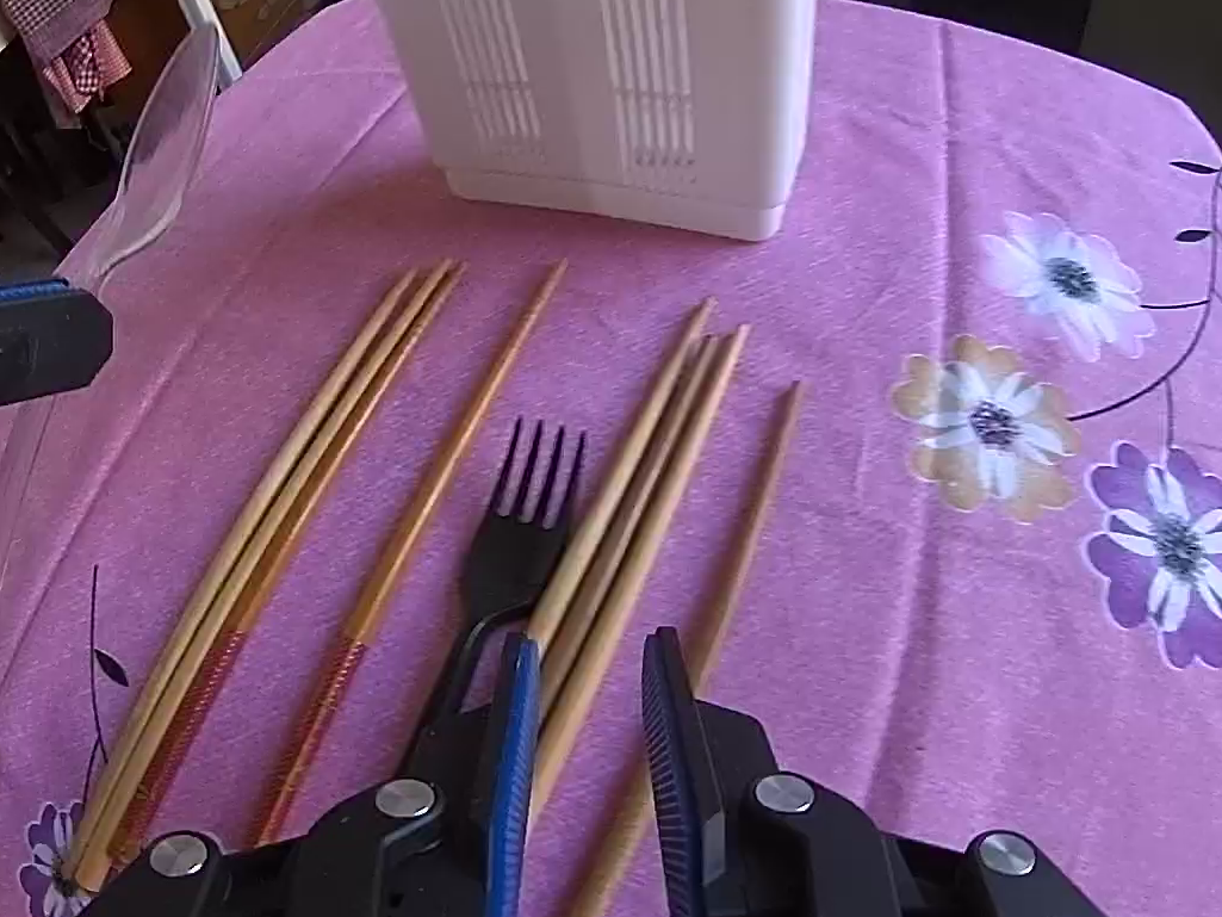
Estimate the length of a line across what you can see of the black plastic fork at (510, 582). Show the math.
Real span ≈ 2.3 cm
Opposite edges: (462, 564), (540, 594)
Apparent span = sqrt((540 - 462)^2 + (594 - 564)^2) = 84 px
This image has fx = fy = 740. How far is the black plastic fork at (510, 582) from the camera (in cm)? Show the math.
Depth = focal length * real span / apparent span = 740 * 2.3 / 84 = 20.3 cm
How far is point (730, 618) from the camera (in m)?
0.18
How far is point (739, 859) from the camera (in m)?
0.07
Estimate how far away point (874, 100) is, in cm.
28.3
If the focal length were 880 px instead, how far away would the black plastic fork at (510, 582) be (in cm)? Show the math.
Depth = focal length * real span / apparent span = 880 * 2.3 / 84 = 24.1 cm
